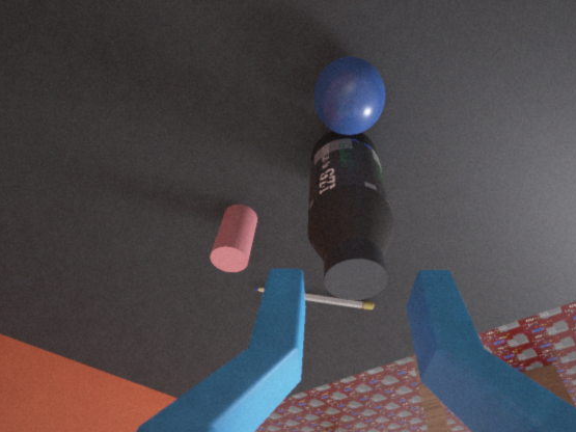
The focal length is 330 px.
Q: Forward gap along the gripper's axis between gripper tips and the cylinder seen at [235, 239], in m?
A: approximately 0.107 m
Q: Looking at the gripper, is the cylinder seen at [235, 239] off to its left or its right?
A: left
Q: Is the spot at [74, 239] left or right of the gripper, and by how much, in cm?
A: 22.8 cm left
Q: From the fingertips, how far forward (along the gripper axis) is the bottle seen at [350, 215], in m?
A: approximately 0.062 m
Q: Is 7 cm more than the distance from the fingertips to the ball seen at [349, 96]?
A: no
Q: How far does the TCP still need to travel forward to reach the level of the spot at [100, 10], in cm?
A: approximately 14.8 cm
